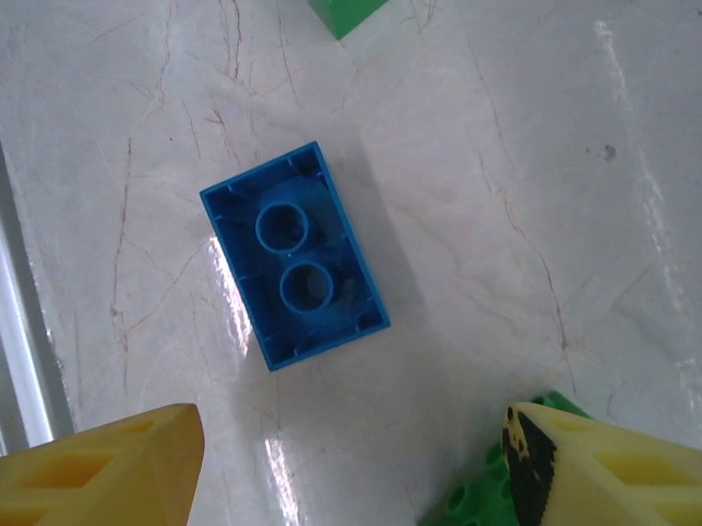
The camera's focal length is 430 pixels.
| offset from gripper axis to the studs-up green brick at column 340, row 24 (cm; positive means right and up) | (-0.3, 8.0) |
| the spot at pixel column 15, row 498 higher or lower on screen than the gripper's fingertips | lower |
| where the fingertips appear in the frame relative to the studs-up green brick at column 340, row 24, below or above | below |
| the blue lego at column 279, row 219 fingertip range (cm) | 5.7 |
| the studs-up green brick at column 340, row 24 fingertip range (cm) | 10.5 |
